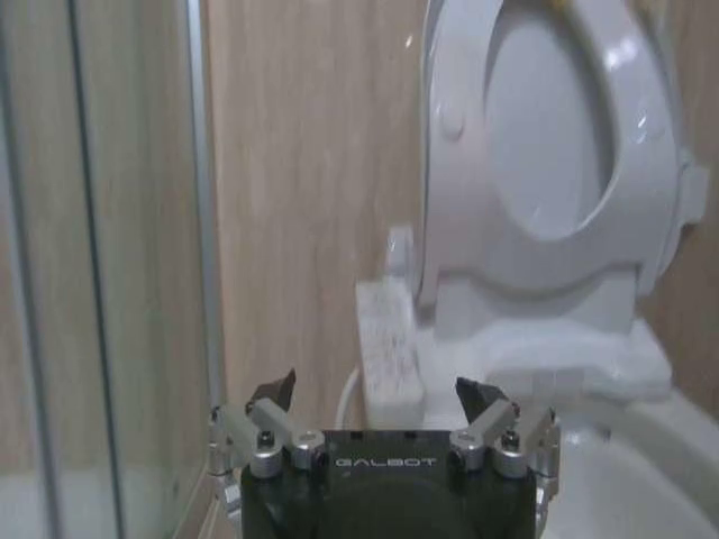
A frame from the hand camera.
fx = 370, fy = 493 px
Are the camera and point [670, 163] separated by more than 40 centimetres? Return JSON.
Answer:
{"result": true}
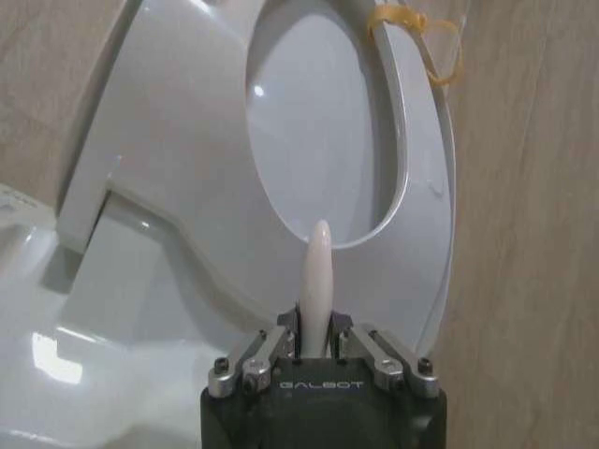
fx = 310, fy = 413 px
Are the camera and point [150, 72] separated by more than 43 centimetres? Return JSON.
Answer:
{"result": false}
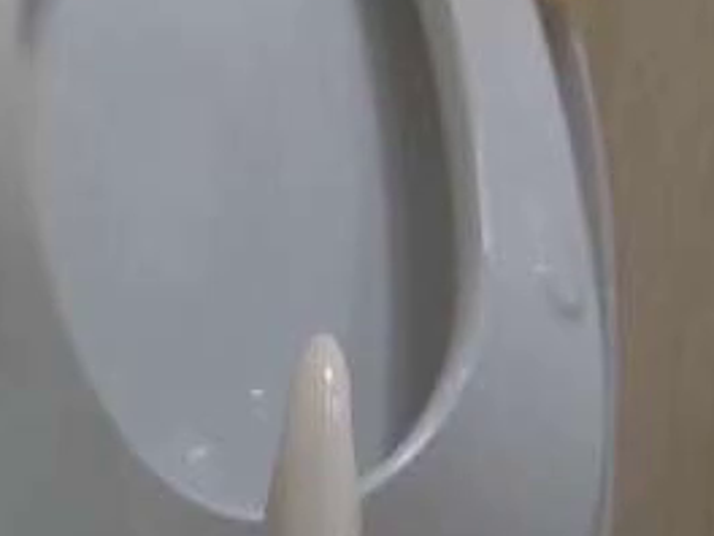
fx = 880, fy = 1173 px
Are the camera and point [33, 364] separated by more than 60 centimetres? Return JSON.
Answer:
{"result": false}
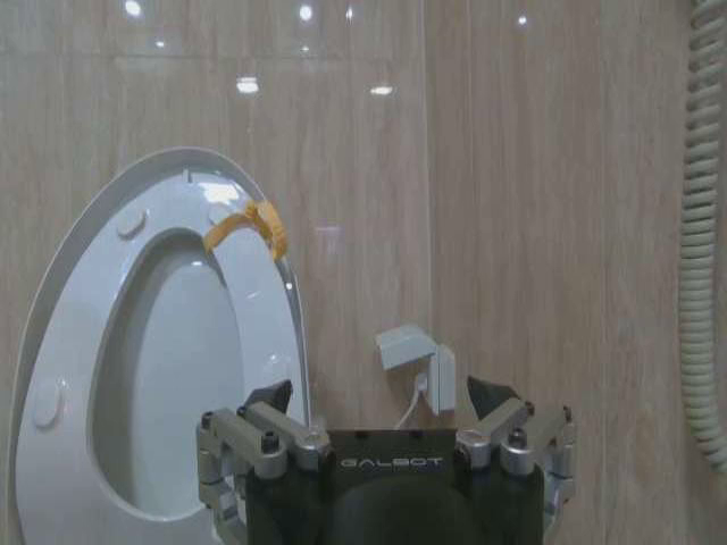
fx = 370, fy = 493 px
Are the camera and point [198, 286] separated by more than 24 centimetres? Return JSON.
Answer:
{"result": true}
